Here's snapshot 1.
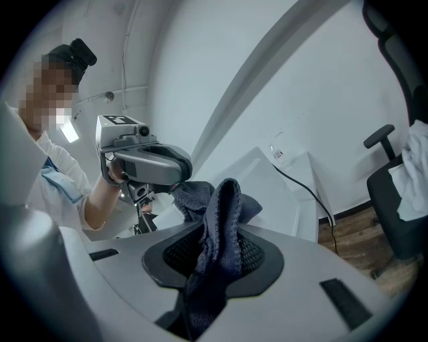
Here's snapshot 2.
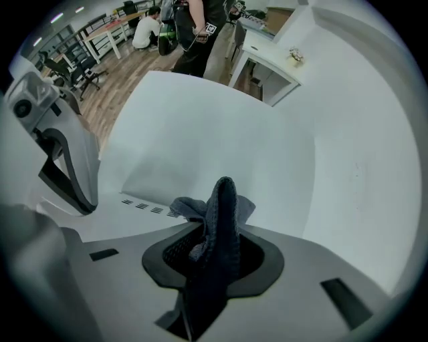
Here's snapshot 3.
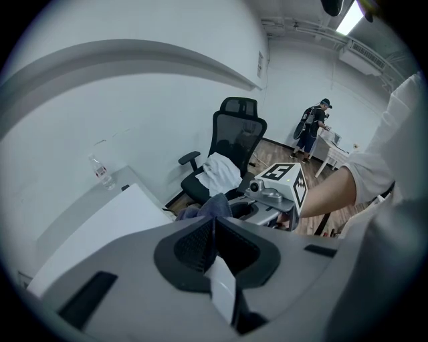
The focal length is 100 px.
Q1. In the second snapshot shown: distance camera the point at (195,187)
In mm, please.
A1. 310mm.

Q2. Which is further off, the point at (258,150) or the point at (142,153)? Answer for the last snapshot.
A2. The point at (258,150).

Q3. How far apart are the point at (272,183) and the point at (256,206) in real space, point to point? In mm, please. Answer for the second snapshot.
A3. 119mm.

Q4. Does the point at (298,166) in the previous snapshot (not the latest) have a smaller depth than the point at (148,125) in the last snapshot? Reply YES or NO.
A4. YES.

